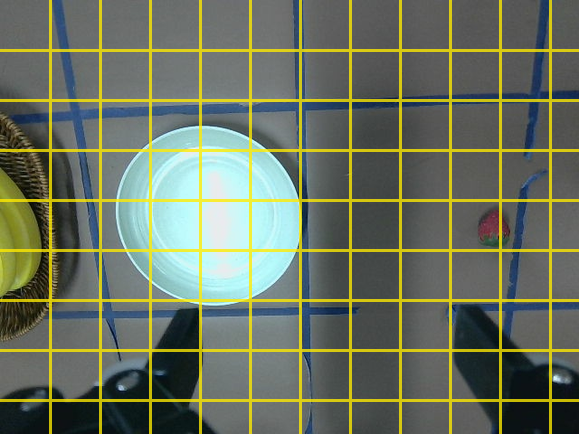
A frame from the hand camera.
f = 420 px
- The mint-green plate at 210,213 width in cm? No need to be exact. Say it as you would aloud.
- twenty centimetres
